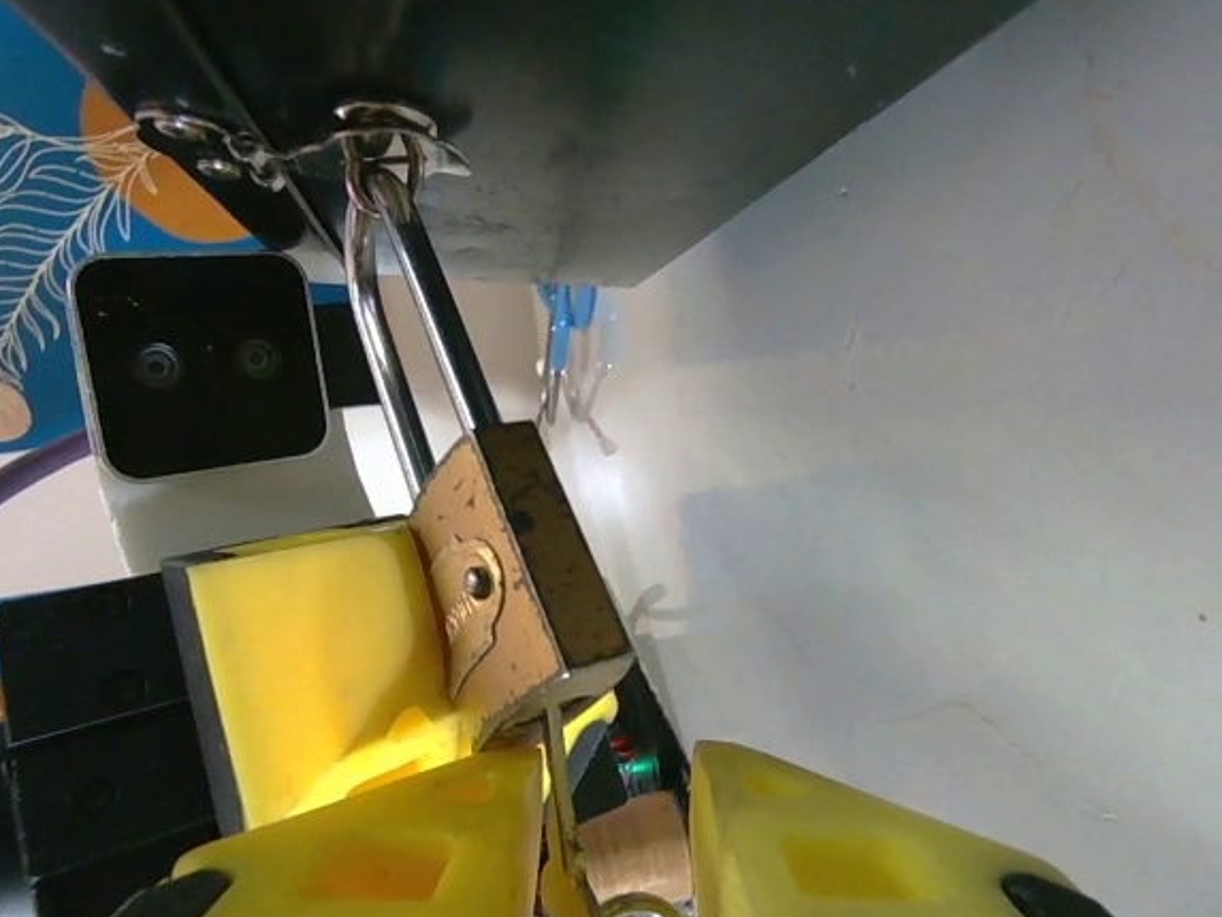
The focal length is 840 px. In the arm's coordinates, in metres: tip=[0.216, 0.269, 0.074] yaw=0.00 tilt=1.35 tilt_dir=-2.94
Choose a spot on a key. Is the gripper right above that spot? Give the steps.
Key: at (557, 790)
Going straight down, the gripper lands at: (1125, 680)
Offset right in the image ≈ 0.002 m
Offset up in the image ≈ 0.003 m
Image right, in the arm's axes = (cos(yaw), sin(yaw)) = (cos(0.00), sin(0.00)) = (1.000, 0.000)
Image up, in the arm's axes = (-sin(yaw), cos(yaw)) = (0.000, 1.000)
Move = offset right × image right + offset up × image up = 0.002 × (1.000, 0.000) + 0.003 × (0.000, 1.000) = (0.002, 0.003) m
New position = tip + move = (0.216, 0.269) + (0.002, 0.003) = (0.218, 0.272) m
Length of the move = √(0.002² + 0.003²) = 0.004 m
Lined up (within 0.02 m)? 0.004 < 0.02, so yes
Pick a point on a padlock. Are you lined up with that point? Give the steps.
Padlock: at (517, 589)
Going straight down, the gripper lands at: (1125, 680)
Offset right in the image ≈ -0.002 m
Offset up in the image ≈ 0.030 m
Image right, in the arm's axes = (cos(yaw), sin(yaw)) = (cos(0.00), sin(0.00)) = (1.000, 0.000)
Image up, in the arm's axes = (-sin(yaw), cos(yaw)) = (0.000, 1.000)
Move = offset right × image right + offset up × image up = -0.002 × (1.000, 0.000) + 0.030 × (0.000, 1.000) = (-0.002, 0.030) m
New position = tip + move = (0.216, 0.269) + (-0.002, 0.030) = (0.214, 0.299) m
Length of the move = √((-0.002)² + 0.030²) = 0.030 m
Lined up (within 0.02 m)? 0.030 ≥ 0.02, so no
